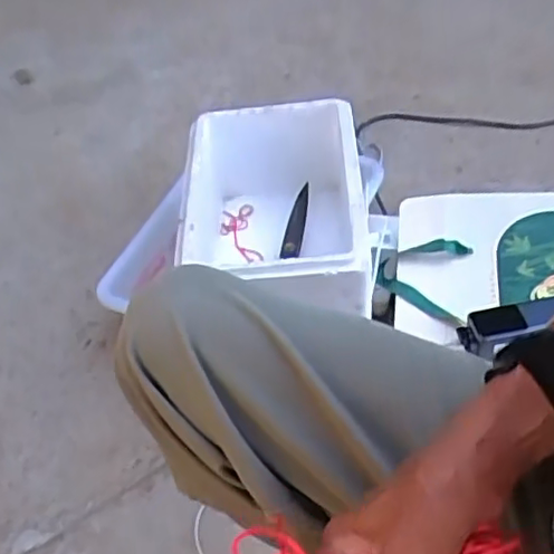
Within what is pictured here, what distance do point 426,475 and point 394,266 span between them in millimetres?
655

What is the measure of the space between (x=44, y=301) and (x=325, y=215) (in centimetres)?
42.8

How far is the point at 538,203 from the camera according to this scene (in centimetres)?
93.9

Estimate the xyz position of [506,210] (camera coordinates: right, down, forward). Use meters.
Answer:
(0.309, -0.084, 0.944)

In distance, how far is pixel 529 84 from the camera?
4.190 feet

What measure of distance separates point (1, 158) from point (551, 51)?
1.05 metres

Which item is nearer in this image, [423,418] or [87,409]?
[423,418]

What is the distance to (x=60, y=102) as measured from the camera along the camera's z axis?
4.711 ft

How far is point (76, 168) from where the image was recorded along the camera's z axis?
1420 mm

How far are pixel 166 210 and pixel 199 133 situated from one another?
13.4 cm

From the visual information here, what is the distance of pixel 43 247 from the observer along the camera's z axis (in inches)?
45.03

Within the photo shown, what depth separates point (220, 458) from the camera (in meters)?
0.44

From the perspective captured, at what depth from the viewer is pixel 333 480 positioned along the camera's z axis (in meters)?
0.42

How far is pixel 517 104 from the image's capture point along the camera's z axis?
1.26 metres

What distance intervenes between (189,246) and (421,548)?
56.2 centimetres

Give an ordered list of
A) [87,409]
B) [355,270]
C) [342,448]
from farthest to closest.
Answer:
1. [87,409]
2. [355,270]
3. [342,448]

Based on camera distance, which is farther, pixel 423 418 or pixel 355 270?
pixel 355 270

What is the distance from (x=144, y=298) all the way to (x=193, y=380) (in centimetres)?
6.0

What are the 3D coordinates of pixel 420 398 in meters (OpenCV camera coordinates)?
(0.091, 0.078, 0.428)

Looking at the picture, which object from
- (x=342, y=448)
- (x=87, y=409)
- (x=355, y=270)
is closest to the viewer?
(x=342, y=448)

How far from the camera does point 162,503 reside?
813 millimetres

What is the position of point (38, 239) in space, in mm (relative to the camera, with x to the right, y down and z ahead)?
(-395, -56, 1160)
